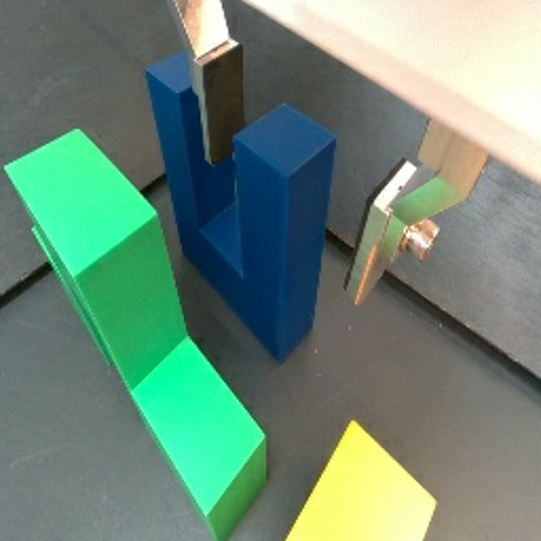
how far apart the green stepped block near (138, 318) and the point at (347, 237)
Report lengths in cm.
15.4 centimetres
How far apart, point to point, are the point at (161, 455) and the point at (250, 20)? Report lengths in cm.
25.8 centimetres
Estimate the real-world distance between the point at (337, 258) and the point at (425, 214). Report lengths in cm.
13.5 centimetres
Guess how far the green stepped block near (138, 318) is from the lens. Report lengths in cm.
12.3 centimetres
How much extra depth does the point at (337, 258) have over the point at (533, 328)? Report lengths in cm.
5.7 centimetres
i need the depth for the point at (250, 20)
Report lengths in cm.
27.7 centimetres
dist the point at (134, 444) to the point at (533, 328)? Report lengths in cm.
22.0 centimetres
